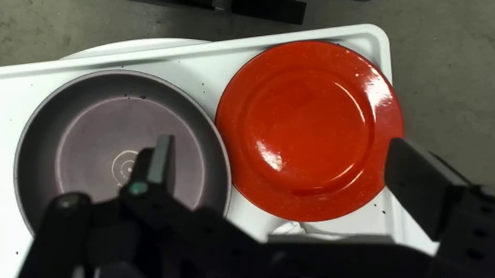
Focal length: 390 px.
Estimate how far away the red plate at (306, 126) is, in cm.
54.2
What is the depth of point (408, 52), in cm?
121.6
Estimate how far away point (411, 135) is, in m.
1.23
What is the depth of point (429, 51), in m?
1.21
